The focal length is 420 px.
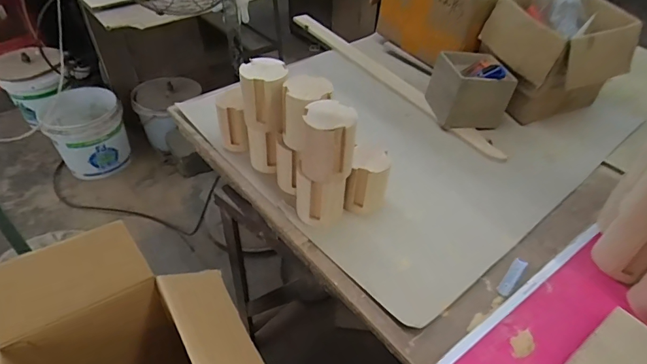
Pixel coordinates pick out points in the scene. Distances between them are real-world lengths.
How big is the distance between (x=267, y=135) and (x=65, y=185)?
133.3 cm

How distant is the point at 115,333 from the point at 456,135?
76.3cm

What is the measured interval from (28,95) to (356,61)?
4.852 ft

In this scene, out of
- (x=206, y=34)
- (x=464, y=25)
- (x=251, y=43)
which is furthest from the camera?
(x=251, y=43)

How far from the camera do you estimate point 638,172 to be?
0.580 metres

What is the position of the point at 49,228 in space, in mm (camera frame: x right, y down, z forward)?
(-976, 166, 1488)

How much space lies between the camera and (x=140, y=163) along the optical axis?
5.767ft

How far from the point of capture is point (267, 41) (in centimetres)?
215.2

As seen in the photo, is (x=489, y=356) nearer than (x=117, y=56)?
Yes

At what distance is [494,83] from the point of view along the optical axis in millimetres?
811

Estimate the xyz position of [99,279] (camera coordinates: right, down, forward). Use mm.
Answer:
(-374, 163, 699)

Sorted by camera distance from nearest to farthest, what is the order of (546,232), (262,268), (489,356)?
(489,356)
(546,232)
(262,268)

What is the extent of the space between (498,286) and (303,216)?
0.320m

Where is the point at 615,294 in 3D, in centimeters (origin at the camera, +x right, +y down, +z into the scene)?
(42.2, 16.3, 60.3)

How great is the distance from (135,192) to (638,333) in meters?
1.637

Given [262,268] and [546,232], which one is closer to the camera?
[546,232]

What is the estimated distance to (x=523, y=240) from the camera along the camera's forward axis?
0.678m

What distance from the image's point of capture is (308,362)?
3.904 feet

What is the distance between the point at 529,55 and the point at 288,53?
60.36 inches

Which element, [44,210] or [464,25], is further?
[44,210]

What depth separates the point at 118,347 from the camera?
0.783 metres

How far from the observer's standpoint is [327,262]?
2.122ft

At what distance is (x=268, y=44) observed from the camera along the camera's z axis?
7.108 feet
